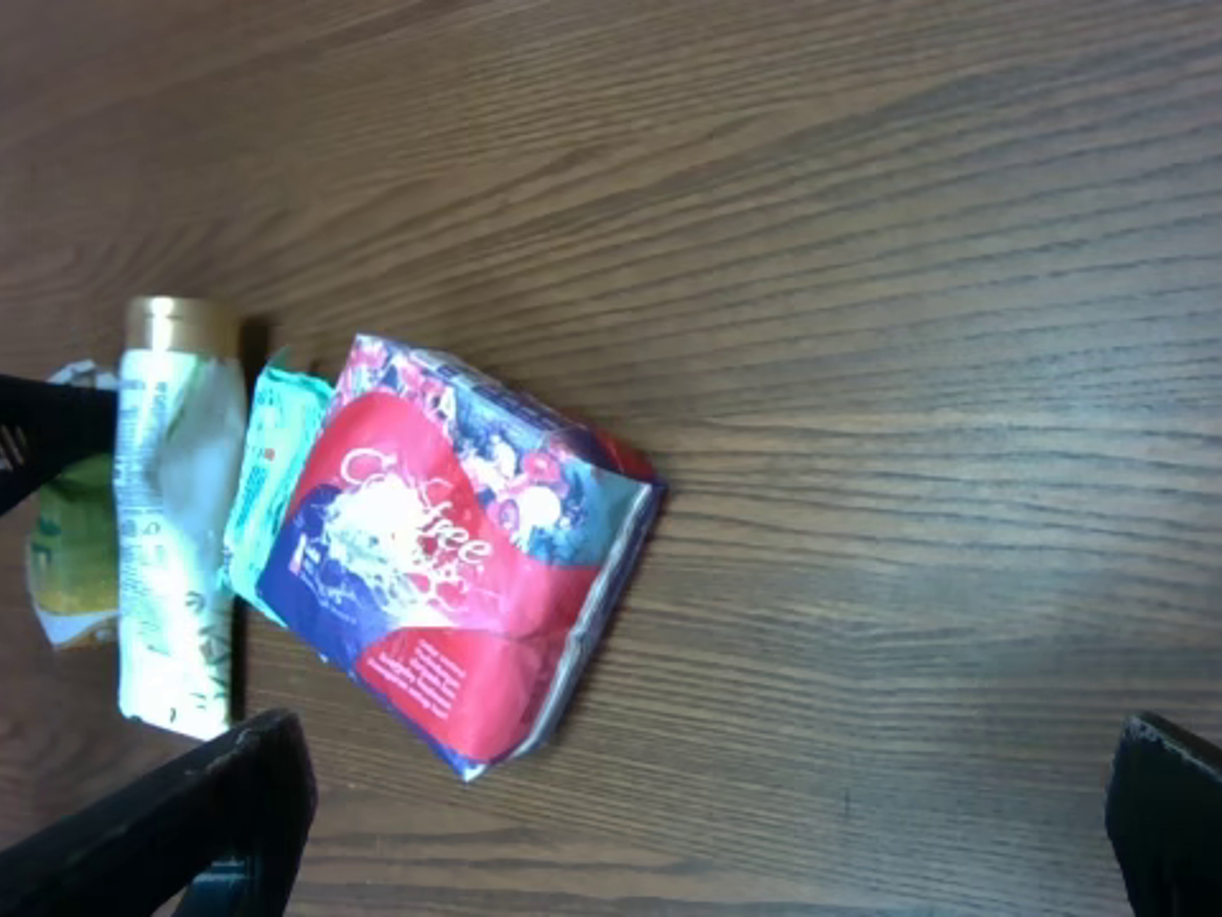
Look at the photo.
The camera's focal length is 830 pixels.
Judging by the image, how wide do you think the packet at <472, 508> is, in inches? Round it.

5 inches.

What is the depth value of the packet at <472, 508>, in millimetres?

285 millimetres.

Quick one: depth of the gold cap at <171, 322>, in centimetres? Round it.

37 centimetres.

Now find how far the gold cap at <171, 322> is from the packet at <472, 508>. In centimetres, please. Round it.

20 centimetres.

